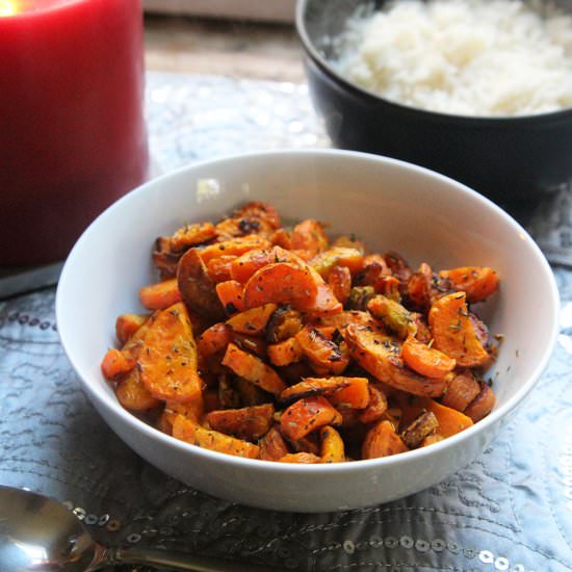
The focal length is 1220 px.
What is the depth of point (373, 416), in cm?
40.6
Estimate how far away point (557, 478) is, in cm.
43.8
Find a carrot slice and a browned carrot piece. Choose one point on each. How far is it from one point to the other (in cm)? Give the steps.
Carrot slice: pixel (171, 357), depth ~ 41.9 cm
Browned carrot piece: pixel (388, 362), depth ~ 40.9 cm
Difference in the image plane ~ 7.4 cm
Depth difference = 41.9 - 40.9 = 1.0 cm
Distance = sqrt(difference in the image plane**2 + depth difference**2) = sqrt(7.4**2 + 1.0**2) = 7.5 cm
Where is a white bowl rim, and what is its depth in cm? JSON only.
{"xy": [317, 468], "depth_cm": 36.7}
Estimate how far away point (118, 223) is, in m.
0.469
